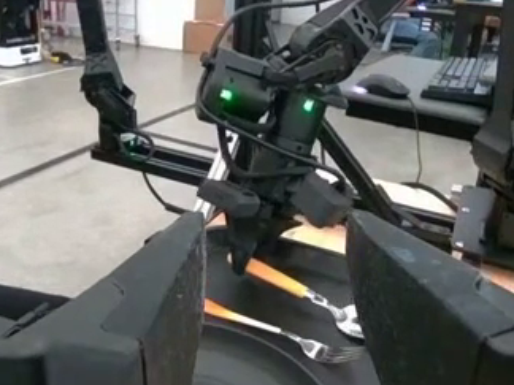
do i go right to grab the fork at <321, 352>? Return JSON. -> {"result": true}
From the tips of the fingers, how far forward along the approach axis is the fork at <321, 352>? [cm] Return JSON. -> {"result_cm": 28.0}
